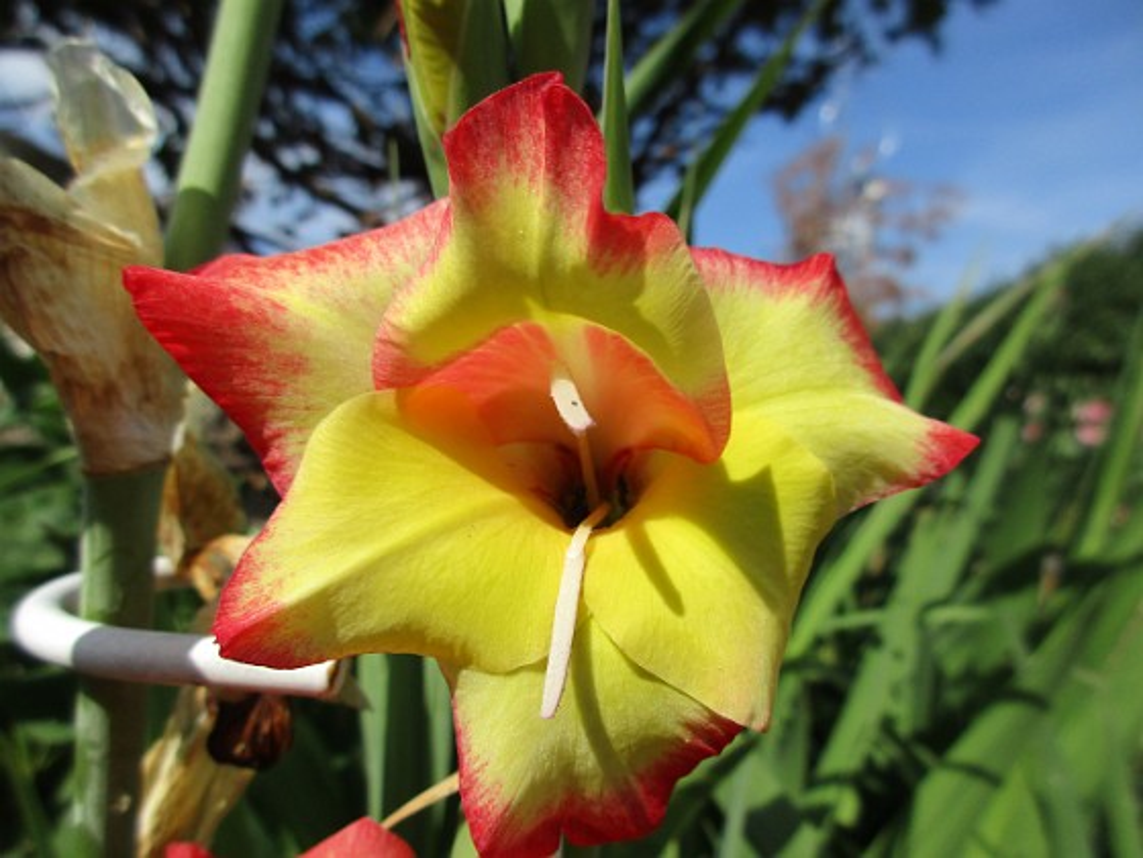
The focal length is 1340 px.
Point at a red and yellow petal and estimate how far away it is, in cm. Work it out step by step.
Pixel: (550, 252)
Endpoints: (452, 195), (721, 358)
Apparent span = sqrt((721 - 452)**2 + (358 - 195)**2) = 315 px
Actual span ~ 3.3 cm
Distance from the camera = focal length * actual span / apparent span = 1340 * 3.3 / 315 = 14.0 cm
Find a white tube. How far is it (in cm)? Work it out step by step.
Pixel: (147, 650)
Endpoints: (13, 617), (335, 695)
Apparent span = sqrt((335 - 13)**2 + (695 - 617)**2) = 331 px
Actual span ~ 4.1 cm
Distance from the camera = focal length * actual span / apparent span = 1340 * 4.1 / 331 = 16.6 cm
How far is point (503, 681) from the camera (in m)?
0.142
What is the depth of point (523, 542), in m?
0.153
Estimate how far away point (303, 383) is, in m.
0.147
